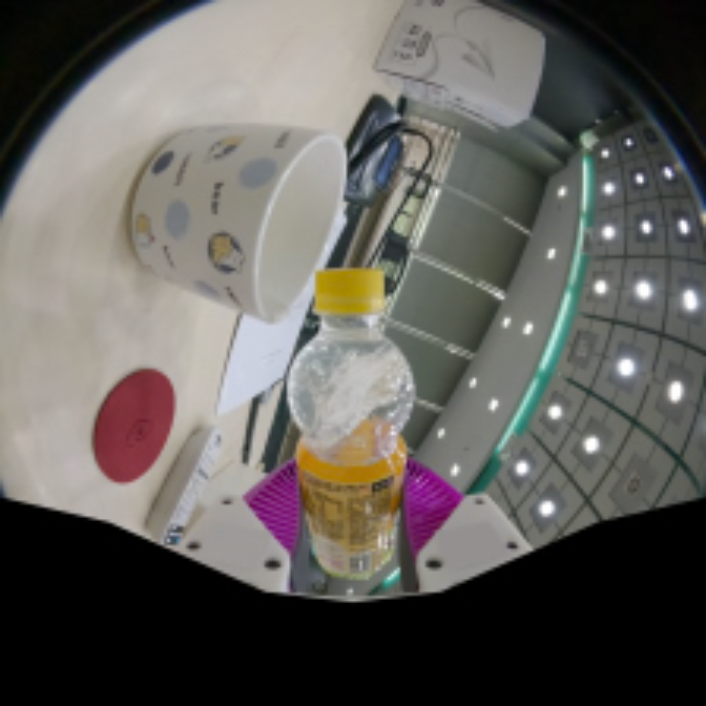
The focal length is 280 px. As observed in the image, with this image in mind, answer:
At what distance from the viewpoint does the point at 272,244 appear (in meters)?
0.154

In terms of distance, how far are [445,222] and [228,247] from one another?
16.850ft

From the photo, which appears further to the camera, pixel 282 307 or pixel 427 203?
pixel 427 203

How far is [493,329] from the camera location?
15.454 feet

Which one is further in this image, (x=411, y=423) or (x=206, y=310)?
(x=411, y=423)

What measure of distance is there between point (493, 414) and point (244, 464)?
3.964 m

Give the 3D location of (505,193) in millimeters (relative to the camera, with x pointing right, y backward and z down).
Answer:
(2831, -3881, -2940)

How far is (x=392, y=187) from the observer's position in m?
1.318

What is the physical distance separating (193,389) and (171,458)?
0.231ft

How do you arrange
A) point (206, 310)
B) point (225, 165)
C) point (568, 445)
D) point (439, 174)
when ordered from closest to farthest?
point (225, 165) → point (206, 310) → point (568, 445) → point (439, 174)

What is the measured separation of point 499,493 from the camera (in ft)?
8.629

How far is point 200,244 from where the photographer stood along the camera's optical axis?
0.260 feet

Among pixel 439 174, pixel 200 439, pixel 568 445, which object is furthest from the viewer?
pixel 439 174

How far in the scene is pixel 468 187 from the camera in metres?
4.004

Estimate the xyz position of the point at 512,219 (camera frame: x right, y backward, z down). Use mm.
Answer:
(2958, -4050, -2481)

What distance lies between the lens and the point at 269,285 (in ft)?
0.474

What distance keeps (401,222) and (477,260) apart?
1.544m

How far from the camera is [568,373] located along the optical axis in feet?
7.537

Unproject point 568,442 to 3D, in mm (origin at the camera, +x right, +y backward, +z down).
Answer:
(2044, -1881, 860)

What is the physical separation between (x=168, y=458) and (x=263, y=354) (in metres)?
0.185

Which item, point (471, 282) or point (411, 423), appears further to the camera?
point (411, 423)

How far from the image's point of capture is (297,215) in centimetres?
14.8

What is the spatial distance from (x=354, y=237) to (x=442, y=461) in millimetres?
4396
